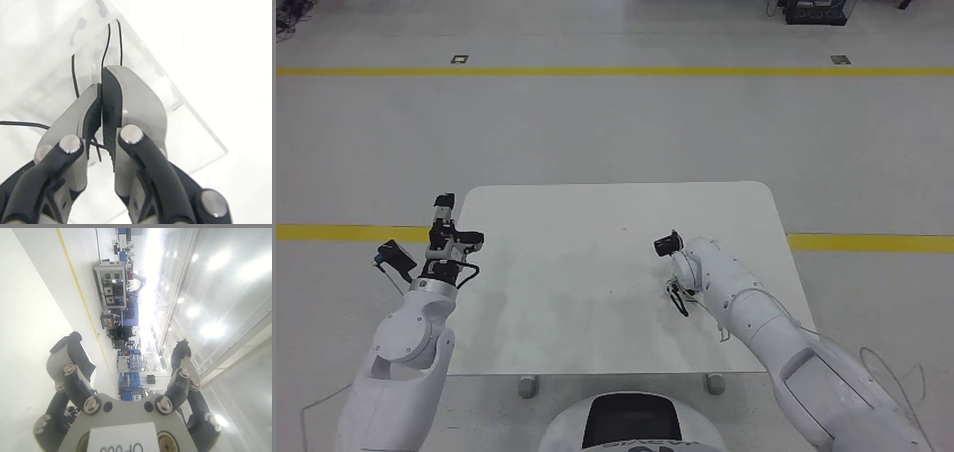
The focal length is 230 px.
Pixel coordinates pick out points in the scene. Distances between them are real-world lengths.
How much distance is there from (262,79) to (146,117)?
10.1 centimetres

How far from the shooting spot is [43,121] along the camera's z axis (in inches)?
5.51

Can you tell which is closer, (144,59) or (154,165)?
(154,165)

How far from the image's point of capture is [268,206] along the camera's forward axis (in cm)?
27.0

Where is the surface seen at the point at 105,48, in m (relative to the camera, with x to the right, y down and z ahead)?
(-0.017, -0.035, 0.118)

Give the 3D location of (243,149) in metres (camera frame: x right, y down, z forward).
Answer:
(0.082, 0.027, 0.201)

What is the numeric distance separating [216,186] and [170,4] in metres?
0.174

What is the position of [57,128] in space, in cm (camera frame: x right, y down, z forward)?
(-3.5, 0.6, 9.6)

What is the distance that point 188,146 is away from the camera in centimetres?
18.6

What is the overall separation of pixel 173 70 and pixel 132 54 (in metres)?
0.028

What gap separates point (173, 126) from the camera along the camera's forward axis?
16.8 centimetres

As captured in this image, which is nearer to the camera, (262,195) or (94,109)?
(94,109)

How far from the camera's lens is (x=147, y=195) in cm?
7.8

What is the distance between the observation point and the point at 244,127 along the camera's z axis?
185 mm

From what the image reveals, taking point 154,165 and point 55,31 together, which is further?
point 55,31

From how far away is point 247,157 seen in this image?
0.688 ft

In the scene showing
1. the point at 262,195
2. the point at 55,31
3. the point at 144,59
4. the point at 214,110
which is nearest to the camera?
the point at 55,31

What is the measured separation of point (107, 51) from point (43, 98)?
0.156 feet

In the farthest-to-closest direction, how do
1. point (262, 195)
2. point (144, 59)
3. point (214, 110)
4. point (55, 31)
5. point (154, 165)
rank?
point (262, 195) → point (214, 110) → point (144, 59) → point (55, 31) → point (154, 165)

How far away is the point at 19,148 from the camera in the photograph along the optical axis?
0.491 ft

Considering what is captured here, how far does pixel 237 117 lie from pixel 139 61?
9.0cm

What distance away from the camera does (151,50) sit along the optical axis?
4.94 inches

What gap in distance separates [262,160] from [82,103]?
0.173 metres
